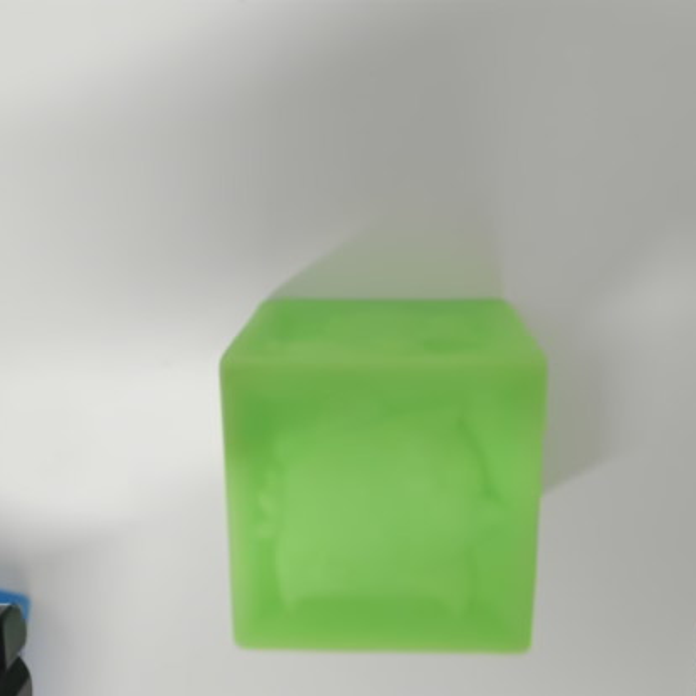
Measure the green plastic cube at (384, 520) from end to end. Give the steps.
True span ≈ 7.1 cm
Edge pixels: (384, 300), (384, 648)
Span in the image = 648 - 300 = 348 px
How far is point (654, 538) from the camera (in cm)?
20.1
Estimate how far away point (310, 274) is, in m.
0.18
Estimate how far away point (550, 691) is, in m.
0.21
